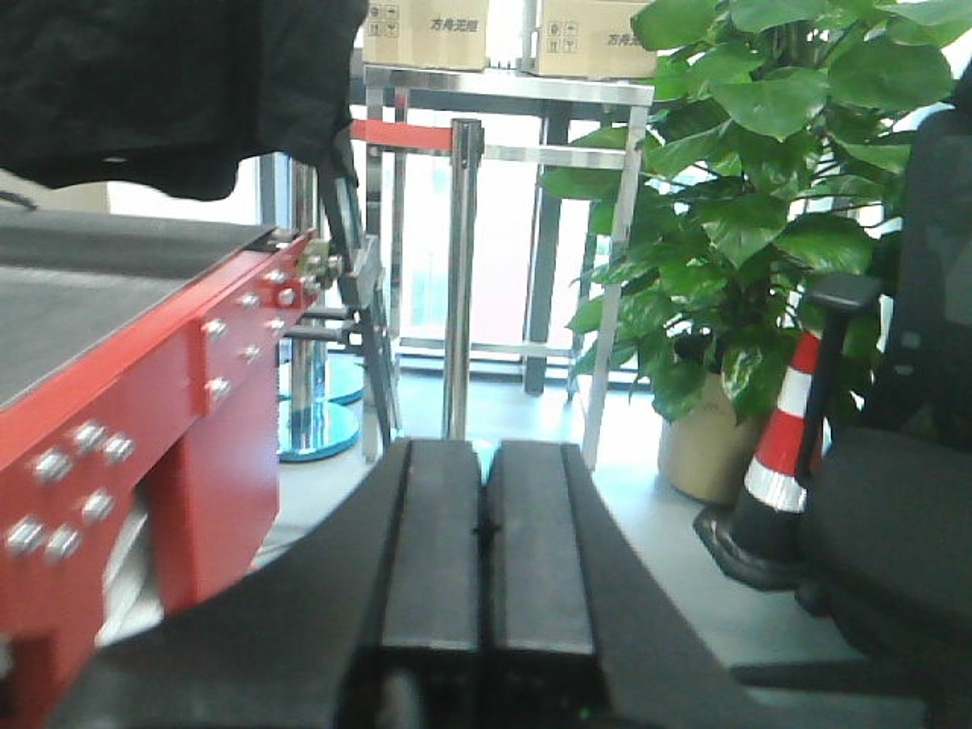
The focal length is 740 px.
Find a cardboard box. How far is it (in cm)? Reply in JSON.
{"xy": [585, 38], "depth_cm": 157.7}
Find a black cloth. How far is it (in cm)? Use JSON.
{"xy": [149, 91], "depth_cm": 66.1}
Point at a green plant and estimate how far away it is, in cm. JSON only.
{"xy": [784, 97], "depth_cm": 130.0}
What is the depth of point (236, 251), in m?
0.770
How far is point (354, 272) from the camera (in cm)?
99.8
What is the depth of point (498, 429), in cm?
215.6
